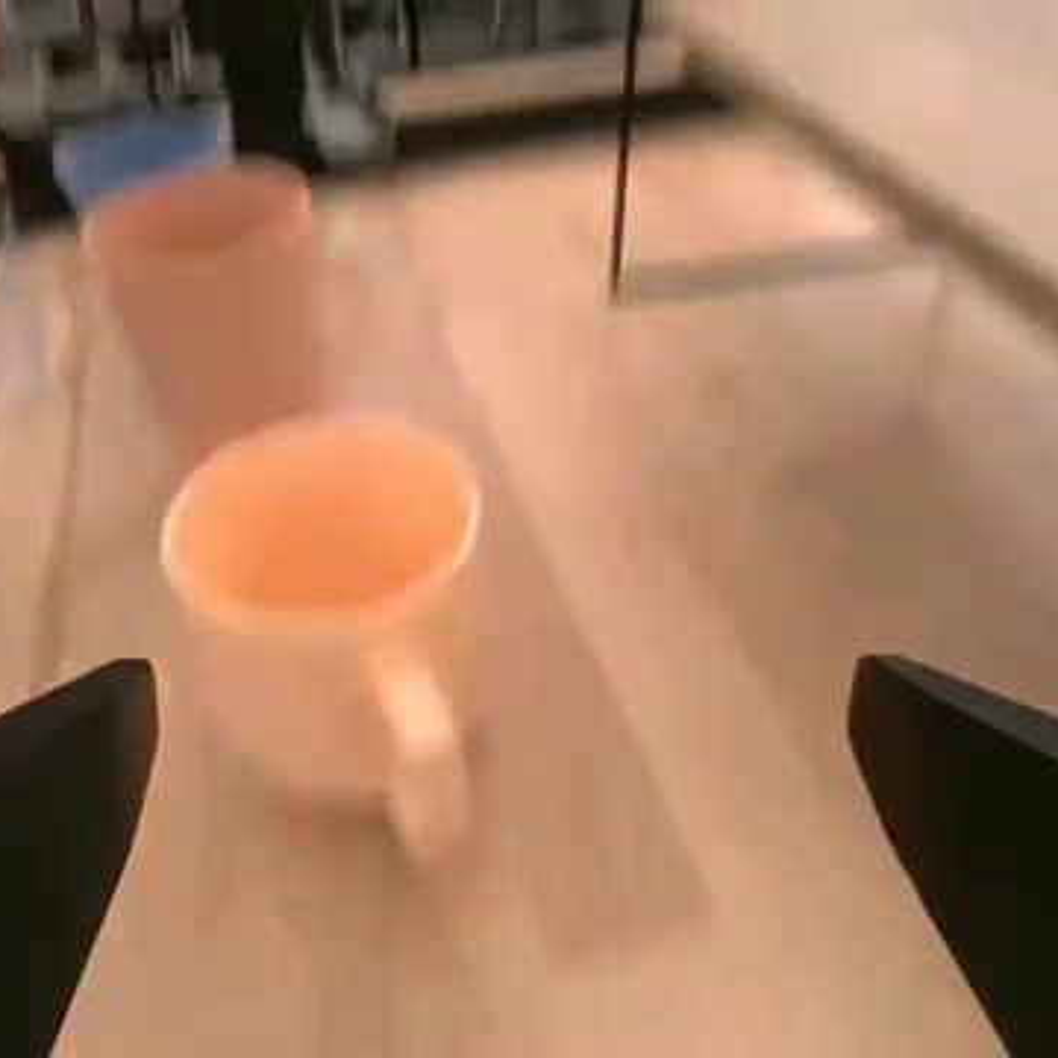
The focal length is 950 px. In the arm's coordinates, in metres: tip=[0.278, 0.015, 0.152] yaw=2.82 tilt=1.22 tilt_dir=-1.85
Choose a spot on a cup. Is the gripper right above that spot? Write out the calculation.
Cup: at (318, 545)
Spot straight below the gripper: below the picture
Error right in the picture ~ -0.052 m
Error up in the picture ~ 0.153 m
Picture right, in the arm's axes = (cos(yaw), sin(yaw)) = (cos(2.82), sin(2.82)) = (-0.949, 0.316)
Picture up, in the arm's axes = (-sin(yaw), cos(yaw)) = (-0.316, -0.949)
Move = error right * picture right + error up * picture up = -0.052 * (-0.949, 0.316) + 0.153 * (-0.316, -0.949) = (0.001, -0.162) m
New position = tip + move = (0.278, 0.015) + (0.001, -0.162) = (0.279, -0.147) m
Distance to move = sqrt(0.001**2 + (-0.162)**2) = 0.162 m
Lined up (within 0.02 m)? 0.162 >= 0.02, so no
